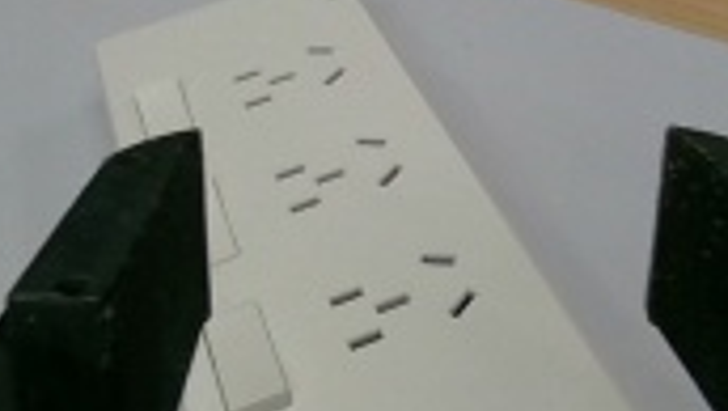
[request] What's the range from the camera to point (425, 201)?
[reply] ~229 millimetres.
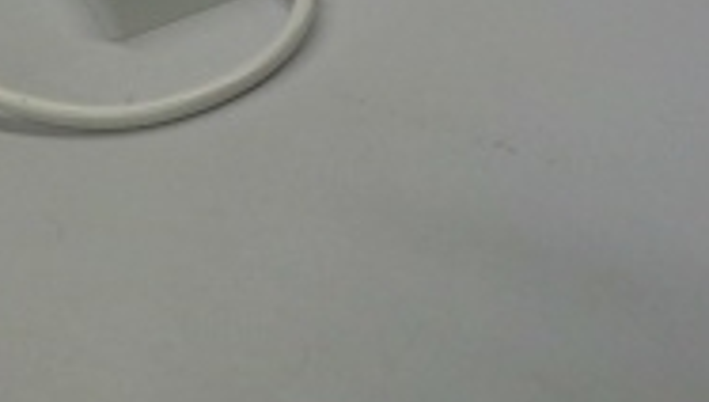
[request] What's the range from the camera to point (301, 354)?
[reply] ~181 millimetres.
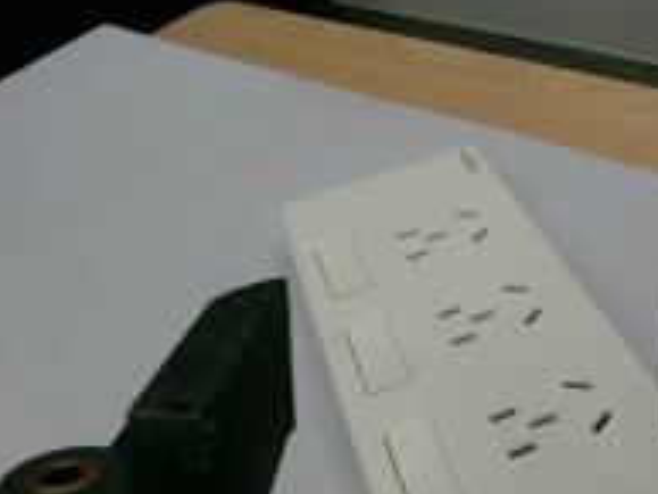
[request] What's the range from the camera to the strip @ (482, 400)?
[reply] ~205 millimetres.
